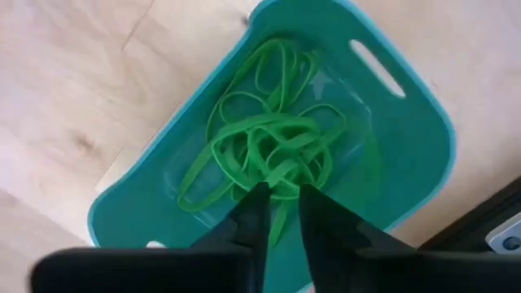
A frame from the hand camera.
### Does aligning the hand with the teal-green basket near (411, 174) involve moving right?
Yes.

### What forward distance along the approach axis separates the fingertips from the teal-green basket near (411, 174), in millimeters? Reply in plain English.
Depth-wise, along the approach, the teal-green basket near (411, 174) lies in front of the fingers by 12 millimeters.

